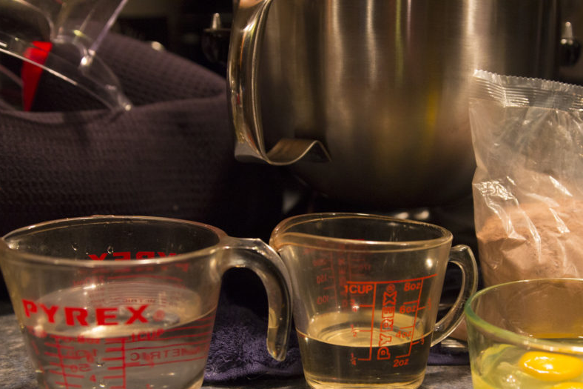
I'd like the real length of the glass measuring cup handle at (272, 284), please. [m] Number only.
0.060
